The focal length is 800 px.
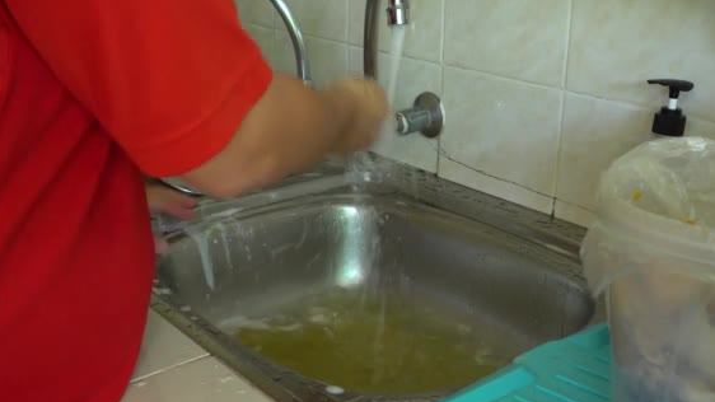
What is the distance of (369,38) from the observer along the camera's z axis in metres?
1.18

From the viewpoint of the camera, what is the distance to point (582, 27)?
3.09 feet

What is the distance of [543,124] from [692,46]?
22 cm

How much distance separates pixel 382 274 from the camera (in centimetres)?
122

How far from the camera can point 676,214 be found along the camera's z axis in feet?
1.89

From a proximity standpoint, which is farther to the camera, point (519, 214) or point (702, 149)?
point (519, 214)

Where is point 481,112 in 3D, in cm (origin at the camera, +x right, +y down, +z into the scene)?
(17, -12, 110)

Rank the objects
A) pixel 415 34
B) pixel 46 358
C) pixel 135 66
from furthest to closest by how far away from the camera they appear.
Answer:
pixel 415 34, pixel 46 358, pixel 135 66

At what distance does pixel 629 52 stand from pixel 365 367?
1.64ft

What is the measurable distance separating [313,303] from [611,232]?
2.29 ft

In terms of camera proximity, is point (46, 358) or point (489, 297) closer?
point (46, 358)

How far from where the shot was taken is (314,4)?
1.35m

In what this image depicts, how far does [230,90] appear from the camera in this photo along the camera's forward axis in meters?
0.50

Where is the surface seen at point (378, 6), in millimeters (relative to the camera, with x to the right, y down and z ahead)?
(30, -280, 1154)

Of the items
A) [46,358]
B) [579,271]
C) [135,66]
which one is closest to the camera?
[135,66]

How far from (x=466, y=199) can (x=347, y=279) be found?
0.23 metres

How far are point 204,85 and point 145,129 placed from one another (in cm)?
4

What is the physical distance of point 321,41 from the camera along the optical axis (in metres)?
1.36

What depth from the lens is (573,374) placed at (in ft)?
2.31

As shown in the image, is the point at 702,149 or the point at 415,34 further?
the point at 415,34

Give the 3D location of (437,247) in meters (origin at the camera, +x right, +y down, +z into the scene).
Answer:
(0.11, 0.07, 1.14)

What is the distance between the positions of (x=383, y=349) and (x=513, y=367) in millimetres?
382

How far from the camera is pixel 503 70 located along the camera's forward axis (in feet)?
3.46
